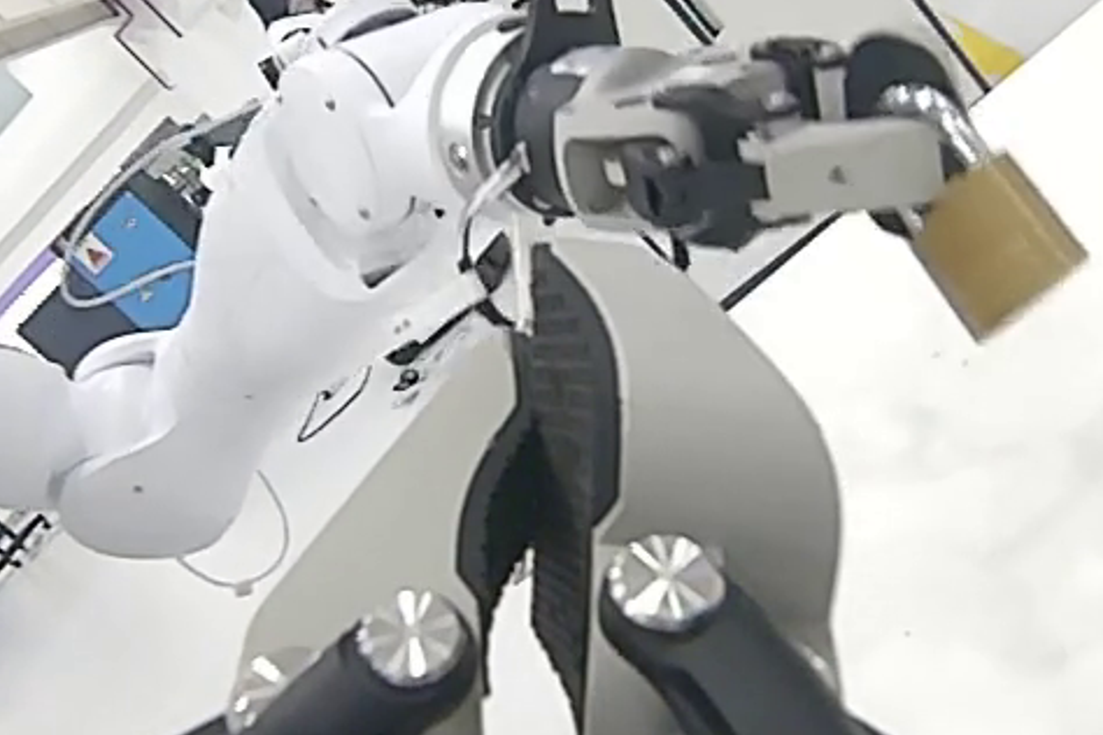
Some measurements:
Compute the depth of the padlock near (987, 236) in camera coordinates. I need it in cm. 27.0 cm
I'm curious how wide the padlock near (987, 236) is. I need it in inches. 1.2 in
